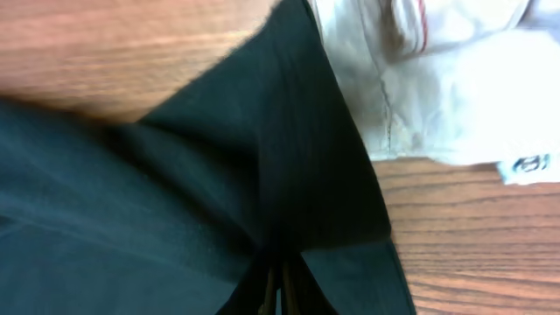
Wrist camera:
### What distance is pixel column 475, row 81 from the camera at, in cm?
10.6

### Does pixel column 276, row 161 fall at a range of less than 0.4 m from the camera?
Yes.

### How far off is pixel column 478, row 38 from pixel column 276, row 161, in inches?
4.4

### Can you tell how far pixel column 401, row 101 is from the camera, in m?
0.120

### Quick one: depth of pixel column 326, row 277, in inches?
7.5

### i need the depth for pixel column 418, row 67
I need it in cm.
11.2

